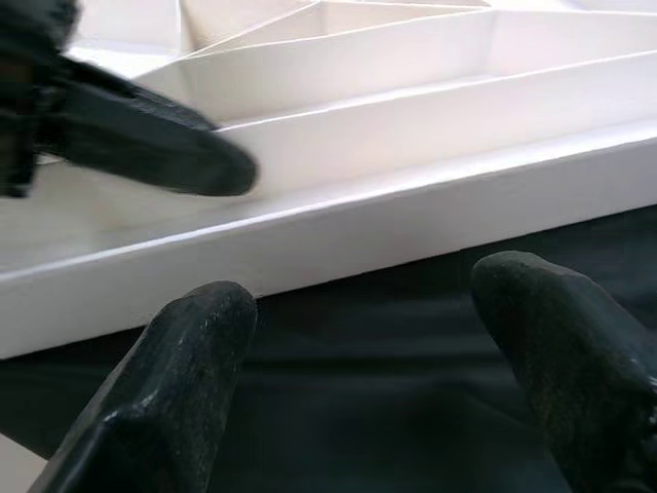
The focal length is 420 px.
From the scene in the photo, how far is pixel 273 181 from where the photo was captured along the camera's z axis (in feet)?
0.522

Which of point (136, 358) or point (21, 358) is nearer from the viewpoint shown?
point (136, 358)

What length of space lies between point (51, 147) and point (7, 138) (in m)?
0.010

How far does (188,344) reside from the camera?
2.64 inches

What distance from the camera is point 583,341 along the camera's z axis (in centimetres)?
6.3

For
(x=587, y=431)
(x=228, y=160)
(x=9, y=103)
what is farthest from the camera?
(x=228, y=160)

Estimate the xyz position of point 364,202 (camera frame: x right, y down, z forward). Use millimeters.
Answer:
(10, -11, 122)

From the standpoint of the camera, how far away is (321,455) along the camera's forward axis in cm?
12.8

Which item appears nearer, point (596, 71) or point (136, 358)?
point (136, 358)

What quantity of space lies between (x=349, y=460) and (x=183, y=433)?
8.0 cm

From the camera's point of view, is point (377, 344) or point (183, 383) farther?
point (377, 344)

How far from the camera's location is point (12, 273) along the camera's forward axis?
0.113 m

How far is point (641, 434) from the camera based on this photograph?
5.5cm

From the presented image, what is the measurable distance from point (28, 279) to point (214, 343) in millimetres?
73

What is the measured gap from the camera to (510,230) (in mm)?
152

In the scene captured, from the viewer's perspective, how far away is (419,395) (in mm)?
138

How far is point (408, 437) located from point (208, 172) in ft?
0.350

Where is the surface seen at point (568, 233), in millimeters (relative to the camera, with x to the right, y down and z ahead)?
(100, -3, 174)

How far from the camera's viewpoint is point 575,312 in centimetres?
6.6

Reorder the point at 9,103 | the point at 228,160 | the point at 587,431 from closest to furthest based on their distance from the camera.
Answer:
the point at 587,431
the point at 9,103
the point at 228,160

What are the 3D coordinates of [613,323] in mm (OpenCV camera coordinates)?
(42, 12, 62)

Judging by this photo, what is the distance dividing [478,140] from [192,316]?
12.9 cm

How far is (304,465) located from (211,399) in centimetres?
6.8
